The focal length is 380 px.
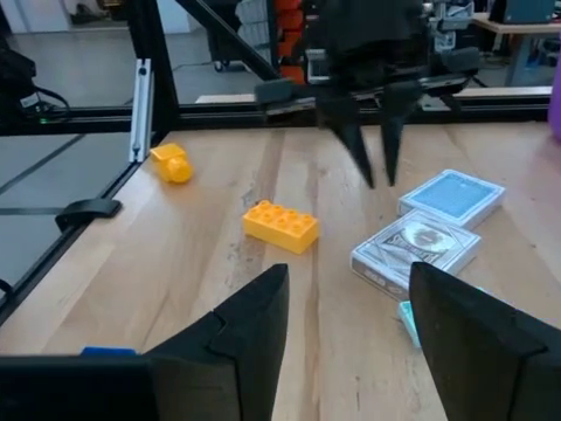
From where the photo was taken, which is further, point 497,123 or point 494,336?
point 497,123

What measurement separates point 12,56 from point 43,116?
3.62 inches

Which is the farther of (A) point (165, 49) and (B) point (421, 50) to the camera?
(A) point (165, 49)

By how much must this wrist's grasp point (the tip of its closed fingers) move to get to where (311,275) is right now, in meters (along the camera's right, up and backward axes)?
(0.006, -0.034, -0.199)

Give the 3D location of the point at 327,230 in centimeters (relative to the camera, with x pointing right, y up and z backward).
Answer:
(4.5, -1.9, -35.4)

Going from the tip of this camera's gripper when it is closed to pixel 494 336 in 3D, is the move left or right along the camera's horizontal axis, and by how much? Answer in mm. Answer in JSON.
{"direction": "right", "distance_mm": 17}

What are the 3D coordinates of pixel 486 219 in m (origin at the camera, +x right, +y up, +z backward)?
(0.199, -0.008, -0.349)

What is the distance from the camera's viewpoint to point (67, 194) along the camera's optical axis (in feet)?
6.78

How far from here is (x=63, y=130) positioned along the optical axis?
625mm

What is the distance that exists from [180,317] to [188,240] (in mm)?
94

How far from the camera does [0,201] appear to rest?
205.1 cm

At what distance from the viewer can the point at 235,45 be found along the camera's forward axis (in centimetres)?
53.1

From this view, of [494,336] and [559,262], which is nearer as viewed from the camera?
[494,336]

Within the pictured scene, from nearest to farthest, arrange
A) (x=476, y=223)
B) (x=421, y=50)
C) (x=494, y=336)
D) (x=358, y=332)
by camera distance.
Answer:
(x=494, y=336), (x=358, y=332), (x=421, y=50), (x=476, y=223)

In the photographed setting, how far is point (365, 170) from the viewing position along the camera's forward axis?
0.31m

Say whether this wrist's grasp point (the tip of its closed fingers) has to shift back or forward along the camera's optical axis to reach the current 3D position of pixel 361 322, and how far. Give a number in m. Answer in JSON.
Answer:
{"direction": "forward", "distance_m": 0.154}

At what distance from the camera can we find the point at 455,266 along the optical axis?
283 millimetres

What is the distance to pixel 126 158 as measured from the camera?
52.0 cm

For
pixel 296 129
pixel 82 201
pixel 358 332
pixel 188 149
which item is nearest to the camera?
pixel 358 332

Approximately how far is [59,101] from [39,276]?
1.429 ft

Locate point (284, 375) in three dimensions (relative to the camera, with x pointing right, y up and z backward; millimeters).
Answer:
(3, -102, -233)

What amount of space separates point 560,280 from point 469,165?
0.655 ft

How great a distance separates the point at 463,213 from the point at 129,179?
379mm

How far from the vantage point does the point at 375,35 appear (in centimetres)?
24.9

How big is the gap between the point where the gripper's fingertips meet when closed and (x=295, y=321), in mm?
172

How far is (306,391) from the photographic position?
0.731 ft

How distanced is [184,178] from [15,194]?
82.29 inches
